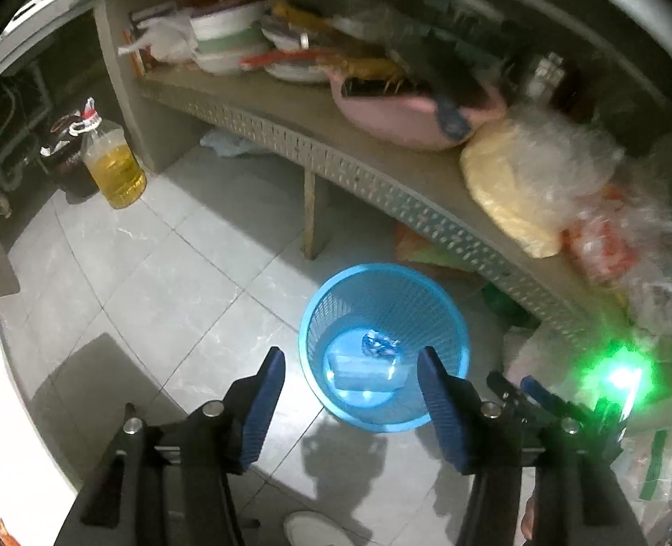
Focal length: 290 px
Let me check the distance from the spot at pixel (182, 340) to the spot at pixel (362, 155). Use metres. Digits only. 0.533
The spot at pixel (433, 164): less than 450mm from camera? Yep
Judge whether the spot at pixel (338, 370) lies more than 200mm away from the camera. Yep
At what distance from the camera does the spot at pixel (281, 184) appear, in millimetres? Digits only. 805
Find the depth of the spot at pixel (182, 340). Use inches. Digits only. 22.4
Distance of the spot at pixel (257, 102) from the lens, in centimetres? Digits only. 40.1
